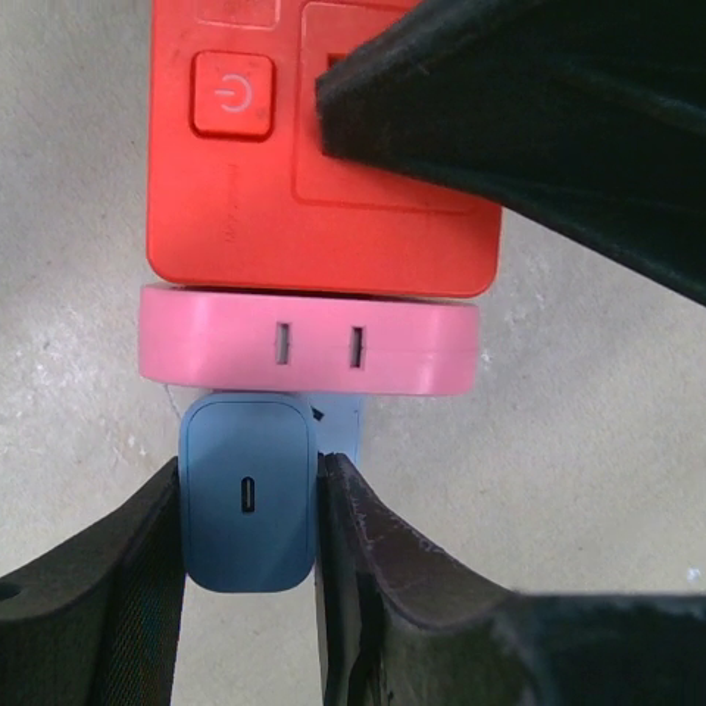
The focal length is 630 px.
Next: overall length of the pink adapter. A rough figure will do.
6 cm
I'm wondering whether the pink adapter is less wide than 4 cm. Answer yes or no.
yes
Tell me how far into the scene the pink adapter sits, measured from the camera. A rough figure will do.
11 cm
